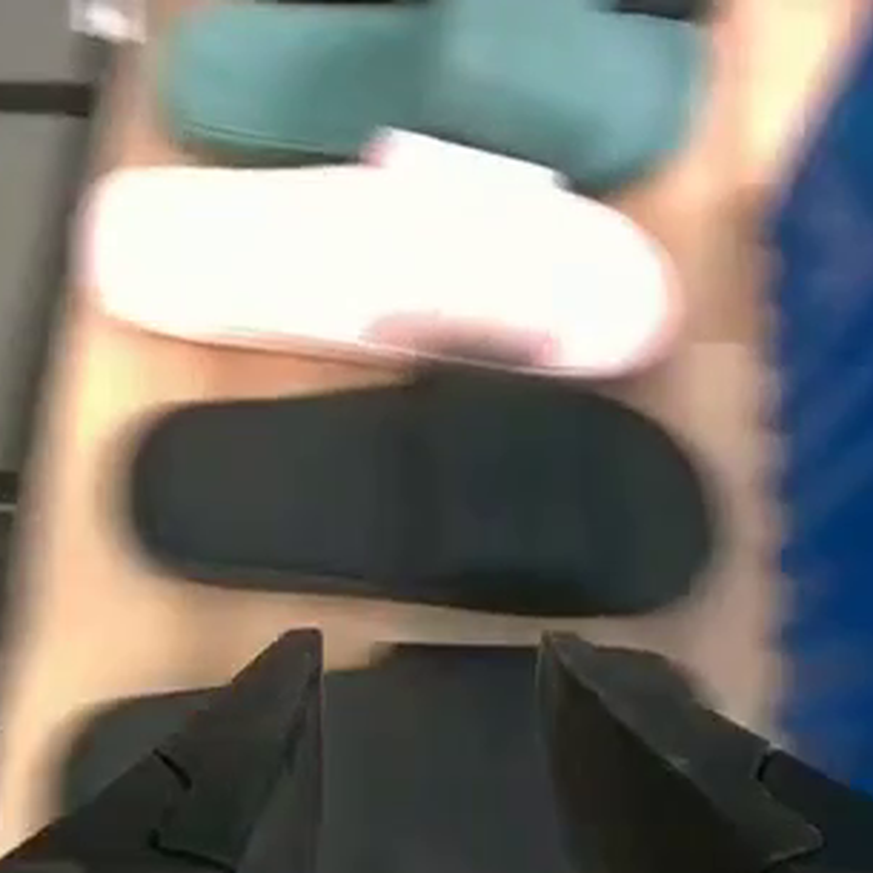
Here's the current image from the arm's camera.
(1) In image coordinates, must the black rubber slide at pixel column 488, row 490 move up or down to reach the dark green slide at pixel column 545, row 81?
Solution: up
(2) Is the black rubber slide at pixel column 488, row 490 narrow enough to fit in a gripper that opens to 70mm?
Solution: no
